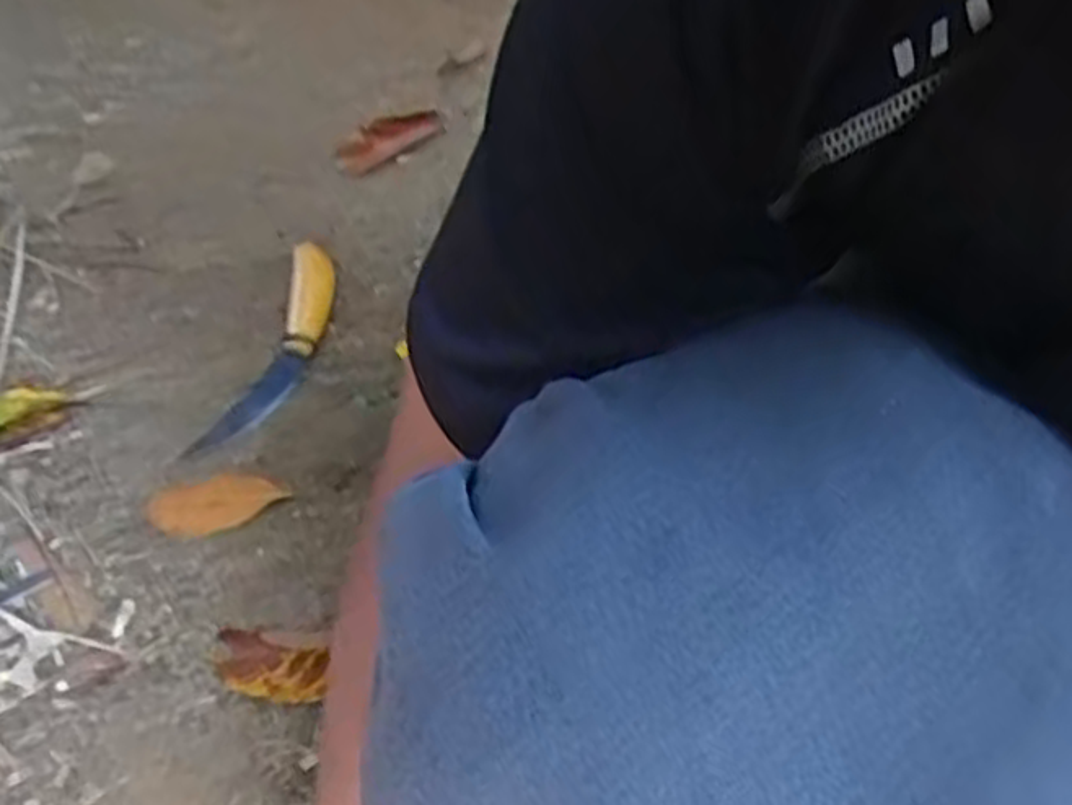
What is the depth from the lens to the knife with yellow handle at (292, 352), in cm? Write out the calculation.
Opposite edges: (309, 241), (191, 458)
Physical size across the view: about 19.4 cm
Size in the image = sqrt((309 - 191)^2 + (458 - 241)^2) = 247 px
Focal length: about 1070 px
Depth = focal length * physical size / size in the image = 1070 * 19.4 / 247 = 84.0 cm
